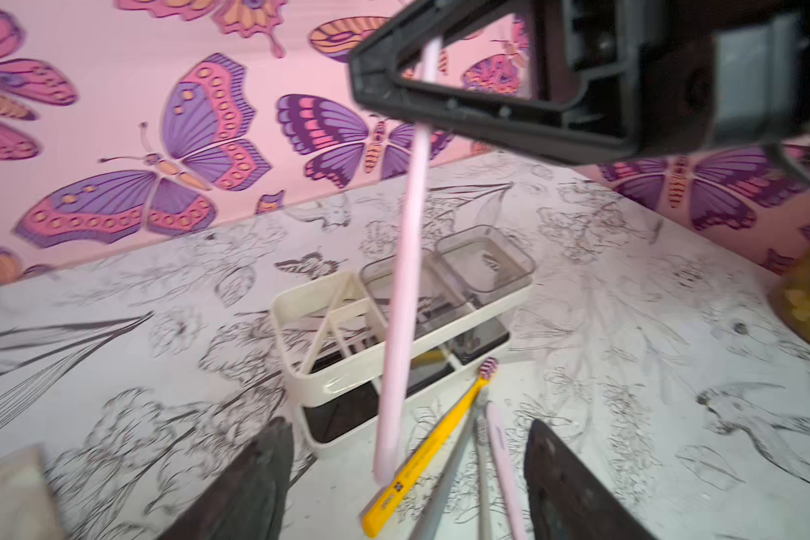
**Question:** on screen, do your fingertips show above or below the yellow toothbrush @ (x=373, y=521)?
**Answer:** above

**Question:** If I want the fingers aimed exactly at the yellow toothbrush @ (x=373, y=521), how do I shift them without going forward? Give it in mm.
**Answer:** 26 to the left and 188 down

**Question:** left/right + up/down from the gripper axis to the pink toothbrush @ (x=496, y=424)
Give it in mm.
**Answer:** 79 to the right and 183 down

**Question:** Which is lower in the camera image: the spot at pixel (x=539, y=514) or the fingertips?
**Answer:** the spot at pixel (x=539, y=514)

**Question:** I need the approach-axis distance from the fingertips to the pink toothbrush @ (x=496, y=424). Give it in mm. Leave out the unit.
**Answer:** 140

